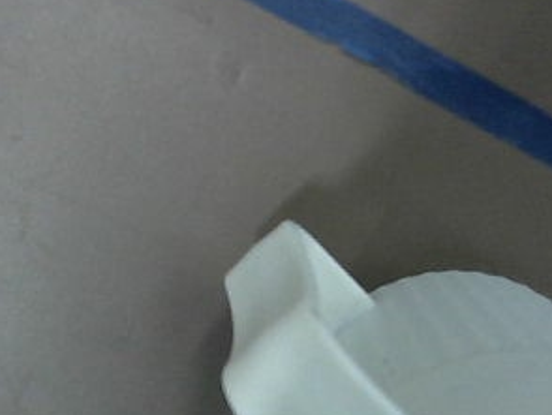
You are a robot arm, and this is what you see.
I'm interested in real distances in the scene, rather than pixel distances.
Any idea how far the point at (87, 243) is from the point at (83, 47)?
1.8 in.
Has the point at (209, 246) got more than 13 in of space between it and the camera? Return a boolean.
False
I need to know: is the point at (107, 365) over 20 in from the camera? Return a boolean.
False
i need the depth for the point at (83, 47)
7.7 in.
